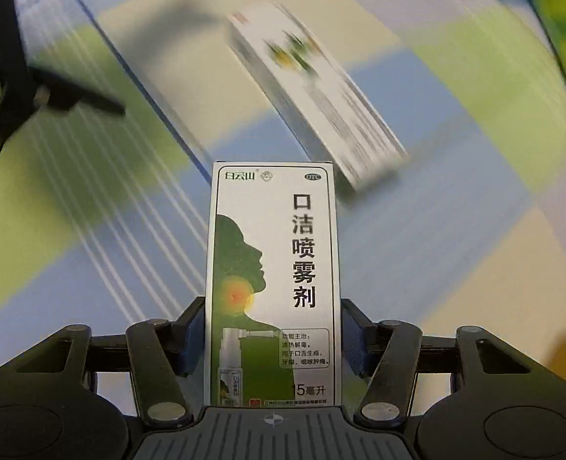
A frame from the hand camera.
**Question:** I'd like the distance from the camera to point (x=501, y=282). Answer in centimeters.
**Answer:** approx. 19.3 centimeters

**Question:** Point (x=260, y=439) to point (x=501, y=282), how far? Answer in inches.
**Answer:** approx. 7.7 inches

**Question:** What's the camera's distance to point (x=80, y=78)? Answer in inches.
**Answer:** approx. 7.3 inches

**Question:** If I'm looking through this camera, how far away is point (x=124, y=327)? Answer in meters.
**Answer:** approx. 0.159 meters

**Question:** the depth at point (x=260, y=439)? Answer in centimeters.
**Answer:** approx. 5.2 centimeters

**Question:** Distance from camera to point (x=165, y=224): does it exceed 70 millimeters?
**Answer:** yes

